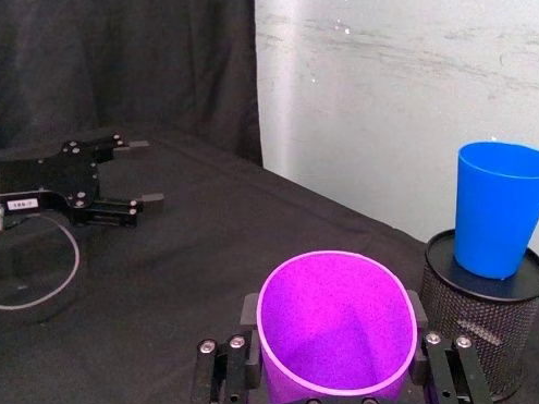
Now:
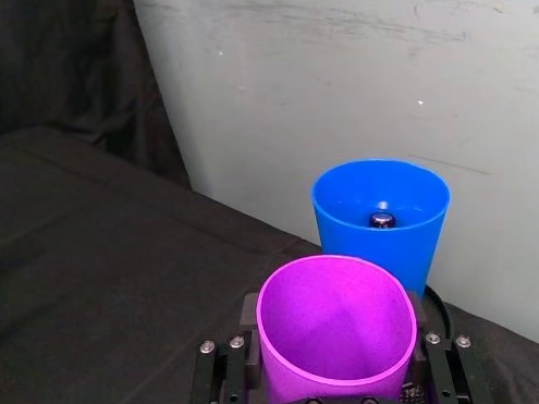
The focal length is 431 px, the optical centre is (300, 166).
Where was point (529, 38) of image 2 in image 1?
out of view
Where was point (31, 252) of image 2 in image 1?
[167, 206]
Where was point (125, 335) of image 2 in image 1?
[255, 271]
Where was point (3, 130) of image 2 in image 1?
[128, 117]
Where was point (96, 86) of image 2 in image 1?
[204, 94]
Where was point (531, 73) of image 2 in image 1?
out of view
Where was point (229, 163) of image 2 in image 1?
[300, 180]
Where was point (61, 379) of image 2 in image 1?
[209, 292]
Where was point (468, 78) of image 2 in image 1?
out of view
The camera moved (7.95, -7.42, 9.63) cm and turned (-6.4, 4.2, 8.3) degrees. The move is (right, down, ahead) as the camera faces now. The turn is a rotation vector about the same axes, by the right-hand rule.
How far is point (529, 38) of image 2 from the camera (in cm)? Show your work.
Match in image 1: out of view, so can't triangulate
Estimated depth ≈ 49.9 cm
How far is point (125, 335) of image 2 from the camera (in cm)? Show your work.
Match in image 1: (255, 271)
Lens distortion: small
Without the rotation = (255, 271) rotated by (6.4, -4.2, -8.3) degrees = (236, 230)
Disparity in x = 236 - 125 = 111 px
Pixels from centre = 236 - 300 = -64 px
Depth = (focal length · move right - pixels from centre · move ahead) / disparity = (431 · 7.95 - (-64) · 9.63) / 111 = (3426.45 - (-616.32)) / 111 = 4042.77 / 111 = 36.4 cm
